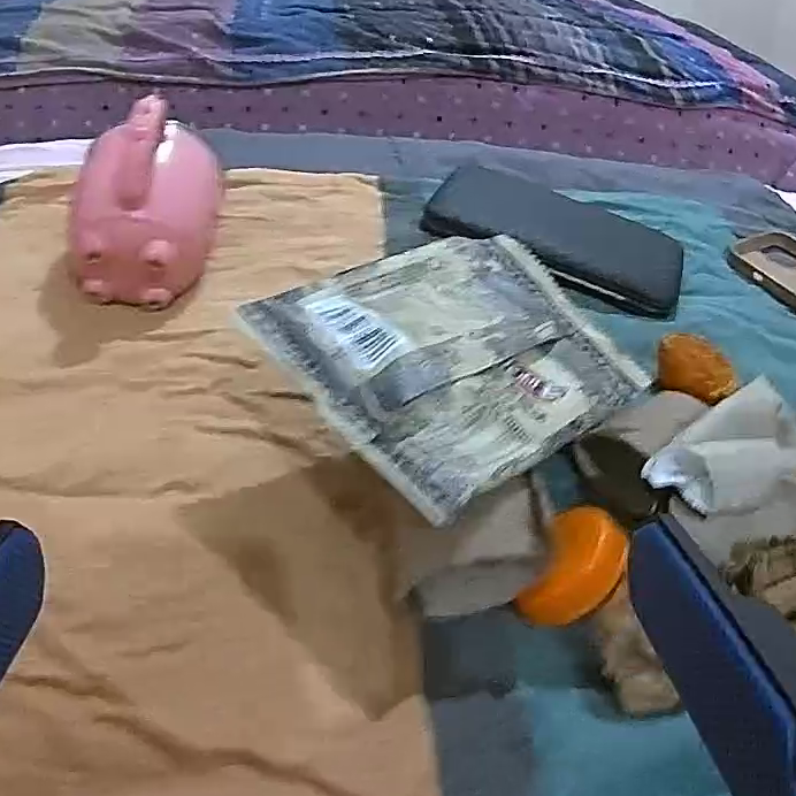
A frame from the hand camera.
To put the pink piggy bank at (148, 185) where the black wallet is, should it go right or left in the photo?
right

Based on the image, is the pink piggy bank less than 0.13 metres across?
yes

